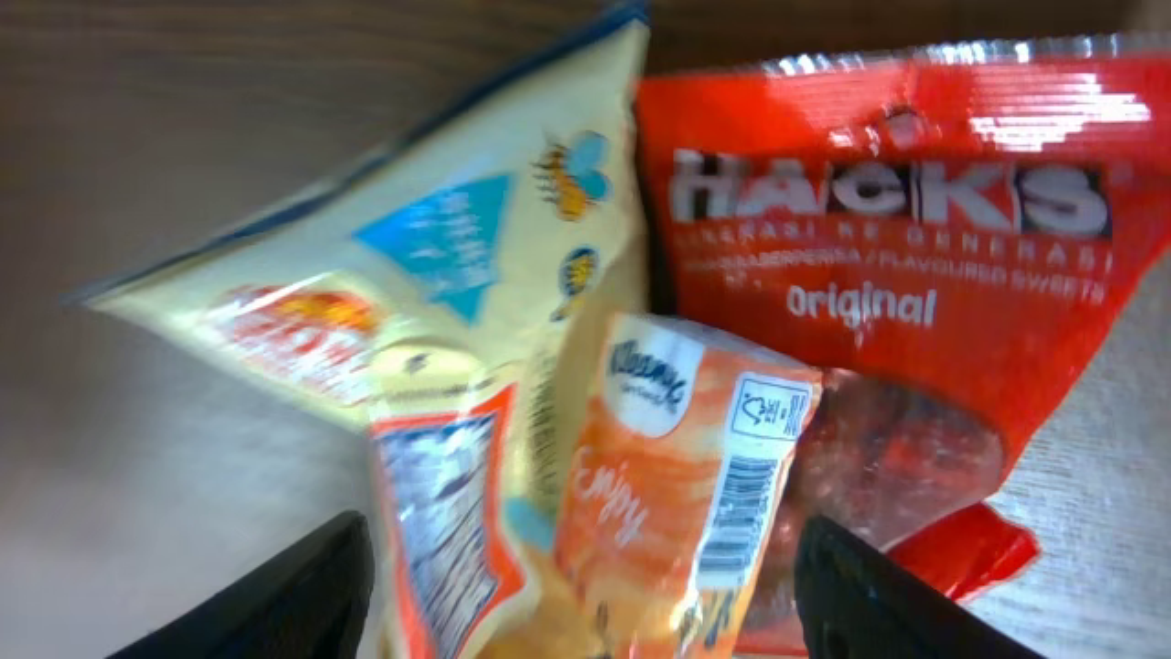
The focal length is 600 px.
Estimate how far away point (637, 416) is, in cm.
13.3
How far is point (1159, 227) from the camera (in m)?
0.12
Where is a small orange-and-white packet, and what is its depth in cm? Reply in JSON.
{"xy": [705, 401], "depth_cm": 12.5}
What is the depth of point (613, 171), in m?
0.13
